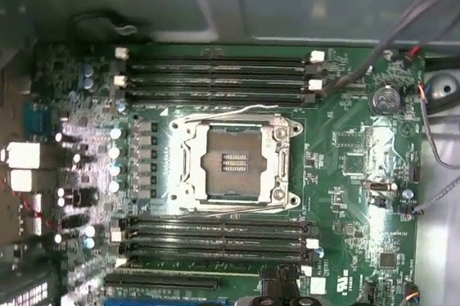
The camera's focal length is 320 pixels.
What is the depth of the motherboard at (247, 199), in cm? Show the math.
Physical size ≈ 29.3 cm
Edge pixels: (42, 201), (416, 198)
Size in the image = √((416 − 42)² + (201 − 198)²) = 374 px
Distance from the camera = focal length × physical size / size in the image = 320 × 29.3 / 374 = 25.1 cm
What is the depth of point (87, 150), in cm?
25.7
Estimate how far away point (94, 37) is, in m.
0.246
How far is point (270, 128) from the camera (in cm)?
24.6
